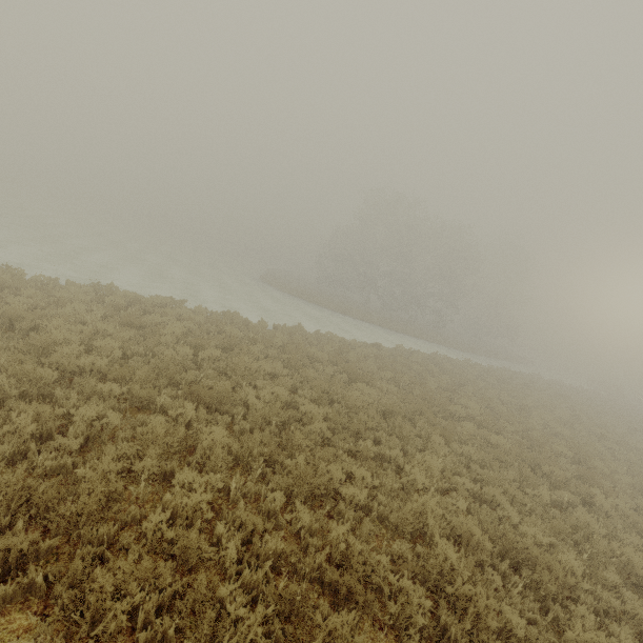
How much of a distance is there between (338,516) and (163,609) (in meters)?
3.09

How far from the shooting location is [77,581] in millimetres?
3483

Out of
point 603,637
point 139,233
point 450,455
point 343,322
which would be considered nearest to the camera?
point 603,637

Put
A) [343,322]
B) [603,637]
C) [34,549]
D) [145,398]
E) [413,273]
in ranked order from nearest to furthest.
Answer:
[34,549] → [603,637] → [145,398] → [343,322] → [413,273]

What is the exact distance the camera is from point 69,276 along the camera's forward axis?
51.8ft

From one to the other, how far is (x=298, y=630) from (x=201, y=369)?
658 cm

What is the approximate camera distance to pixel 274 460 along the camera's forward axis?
21.5 feet

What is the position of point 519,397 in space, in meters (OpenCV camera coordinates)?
(11.56, 4.43, 19.83)

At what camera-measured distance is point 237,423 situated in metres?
7.74

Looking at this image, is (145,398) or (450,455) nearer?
(145,398)

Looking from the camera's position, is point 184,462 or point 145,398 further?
point 145,398

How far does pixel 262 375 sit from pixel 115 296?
6.18 meters

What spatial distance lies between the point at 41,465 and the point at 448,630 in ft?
19.4

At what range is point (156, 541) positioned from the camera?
166 inches

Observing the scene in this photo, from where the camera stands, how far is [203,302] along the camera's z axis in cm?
2011

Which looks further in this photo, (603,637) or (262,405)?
(262,405)

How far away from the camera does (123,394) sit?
732 centimetres

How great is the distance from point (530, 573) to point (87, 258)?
82.1 feet

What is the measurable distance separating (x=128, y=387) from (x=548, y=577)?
8.29 m
